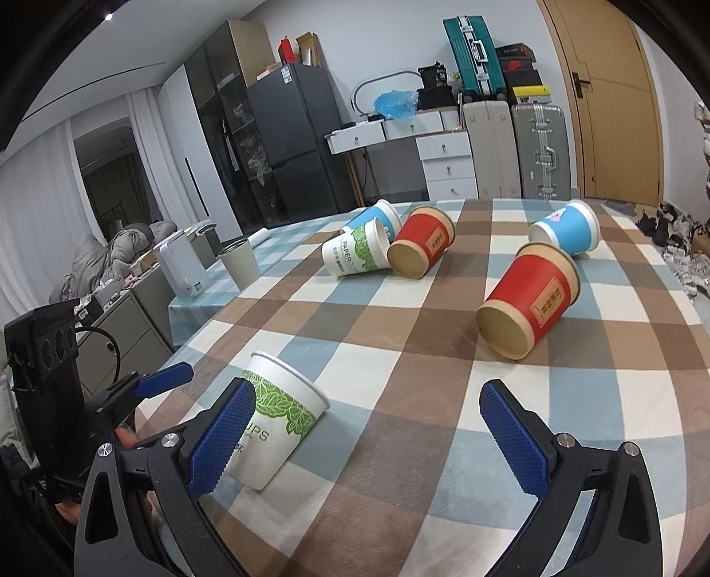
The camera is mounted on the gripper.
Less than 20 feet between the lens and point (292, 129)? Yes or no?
yes

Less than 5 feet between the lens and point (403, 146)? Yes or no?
no

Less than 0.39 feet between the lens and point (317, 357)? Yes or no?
no

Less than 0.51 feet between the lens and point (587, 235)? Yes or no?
no

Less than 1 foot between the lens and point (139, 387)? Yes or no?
yes

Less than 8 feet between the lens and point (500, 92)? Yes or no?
yes

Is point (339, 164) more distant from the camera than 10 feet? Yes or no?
no

